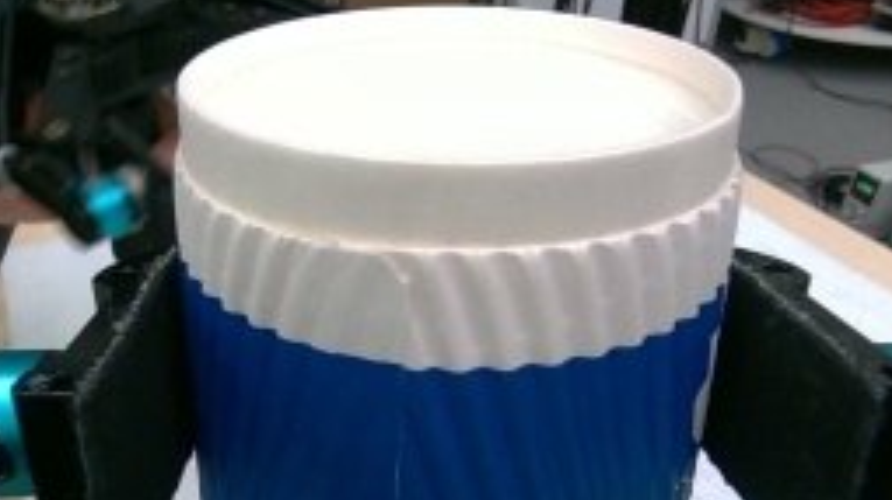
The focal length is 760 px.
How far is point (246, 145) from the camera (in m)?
0.069
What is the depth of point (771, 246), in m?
0.513
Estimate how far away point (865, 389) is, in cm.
7.2
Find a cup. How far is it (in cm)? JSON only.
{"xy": [449, 410], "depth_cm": 7.0}
